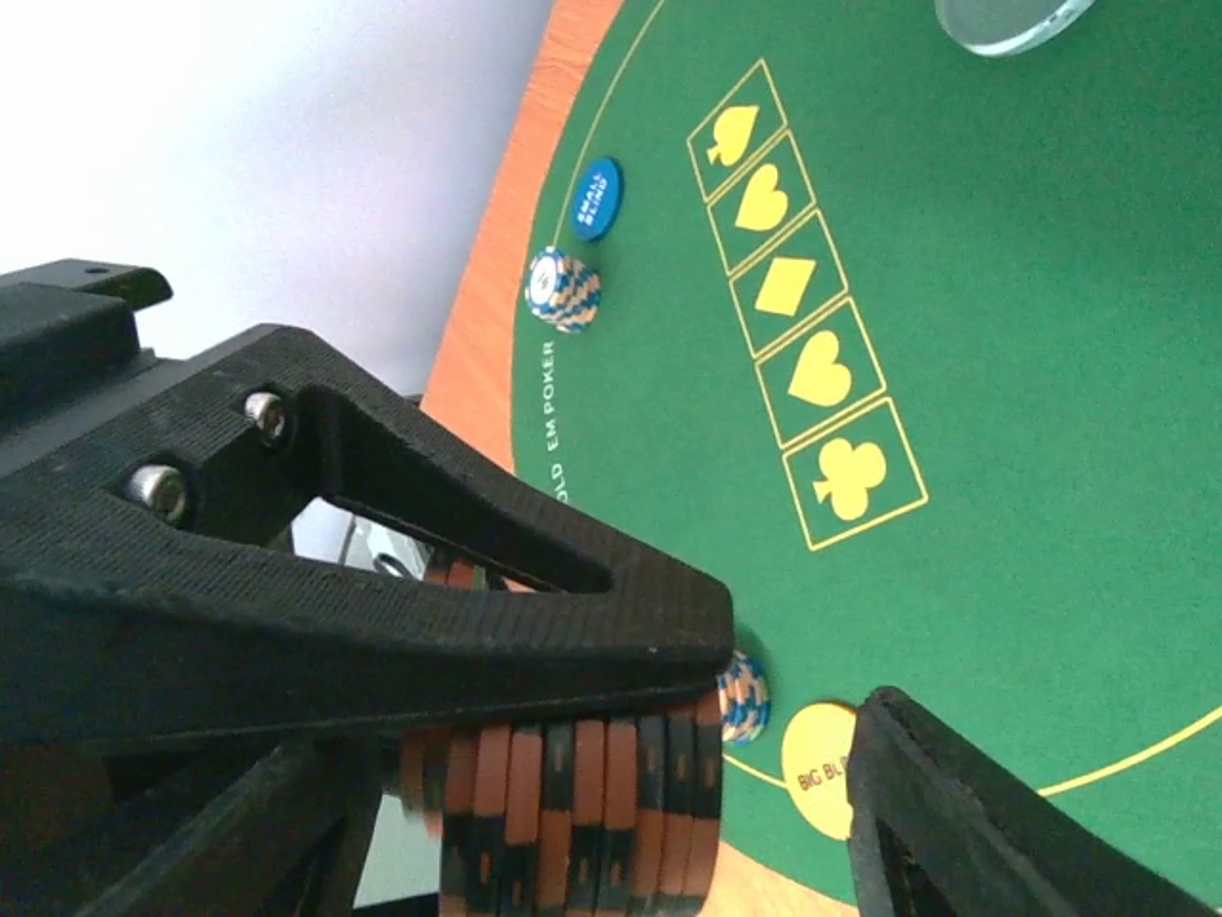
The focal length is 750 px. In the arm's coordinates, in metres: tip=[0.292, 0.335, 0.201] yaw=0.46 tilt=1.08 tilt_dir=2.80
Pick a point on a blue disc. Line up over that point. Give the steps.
Blue disc: pixel (600, 190)
Going straight down, the gripper lands at: (621, 709)
Gap right in the image ≈ -0.245 m
Gap up in the image ≈ 0.255 m
Image right, in the arm's axes = (cos(yaw), sin(yaw)) = (cos(0.46), sin(0.46)) = (0.896, 0.444)
Image up, in the arm's axes = (-sin(yaw), cos(yaw)) = (-0.444, 0.896)
Move = gap right × image right + gap up × image up = -0.245 × (0.896, 0.444) + 0.255 × (-0.444, 0.896) = (-0.333, 0.120) m
Target = tip + move = (0.292, 0.335) + (-0.333, 0.120) = (-0.041, 0.455) m
Distance to move = √((-0.333)² + 0.120²) = 0.354 m
Already lined up (within 0.02 m)? 0.354 ≥ 0.02, so no
